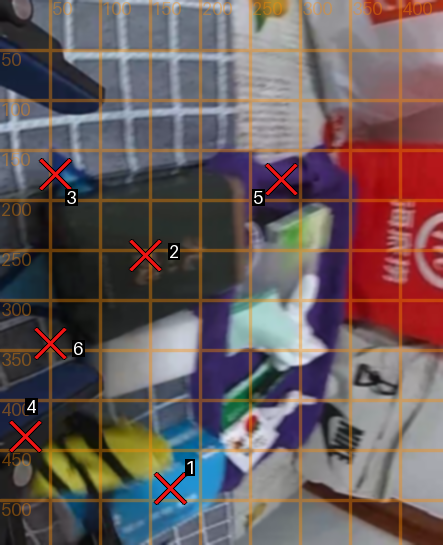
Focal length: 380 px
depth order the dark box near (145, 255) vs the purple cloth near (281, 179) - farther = the purple cloth
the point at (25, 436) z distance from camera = 0.071 m
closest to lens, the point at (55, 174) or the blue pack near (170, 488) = the point at (55, 174)
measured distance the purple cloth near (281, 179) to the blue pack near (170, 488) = 0.283 m
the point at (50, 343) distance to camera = 0.237 m
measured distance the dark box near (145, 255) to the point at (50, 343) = 0.103 m
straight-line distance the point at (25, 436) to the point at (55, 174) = 0.175 m
